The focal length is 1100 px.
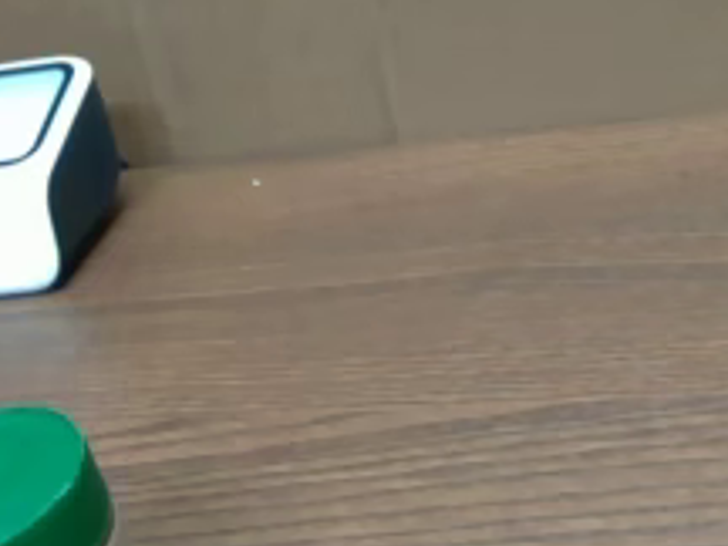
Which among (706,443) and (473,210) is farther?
(473,210)

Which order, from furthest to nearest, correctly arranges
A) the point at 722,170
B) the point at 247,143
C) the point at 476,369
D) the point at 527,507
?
the point at 247,143 → the point at 722,170 → the point at 476,369 → the point at 527,507

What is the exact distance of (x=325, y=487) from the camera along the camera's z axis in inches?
15.80

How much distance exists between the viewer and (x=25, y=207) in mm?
560

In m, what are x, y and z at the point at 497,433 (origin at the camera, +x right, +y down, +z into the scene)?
(0.050, 0.058, 0.406)

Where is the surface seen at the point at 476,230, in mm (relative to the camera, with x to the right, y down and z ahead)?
(57, -22, 542)

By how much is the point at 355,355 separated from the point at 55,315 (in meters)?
0.175

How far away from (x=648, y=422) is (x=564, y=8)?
0.941 ft

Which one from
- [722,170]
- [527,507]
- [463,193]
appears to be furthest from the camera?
[463,193]

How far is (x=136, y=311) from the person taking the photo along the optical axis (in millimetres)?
547

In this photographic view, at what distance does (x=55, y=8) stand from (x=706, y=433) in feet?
1.563

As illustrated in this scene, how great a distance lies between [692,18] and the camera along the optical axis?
580 mm

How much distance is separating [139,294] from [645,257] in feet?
0.820

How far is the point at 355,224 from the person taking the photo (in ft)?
1.891

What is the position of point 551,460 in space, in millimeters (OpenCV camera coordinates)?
(67, 65, 387)

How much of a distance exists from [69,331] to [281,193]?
0.149 m

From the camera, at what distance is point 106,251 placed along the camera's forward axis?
612mm

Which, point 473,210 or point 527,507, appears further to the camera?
point 473,210

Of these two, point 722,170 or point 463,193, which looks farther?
point 463,193

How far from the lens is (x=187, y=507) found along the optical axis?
0.410m

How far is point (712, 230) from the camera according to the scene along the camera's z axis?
19.41 inches

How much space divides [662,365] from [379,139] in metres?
0.292

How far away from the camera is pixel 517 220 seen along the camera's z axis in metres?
0.543
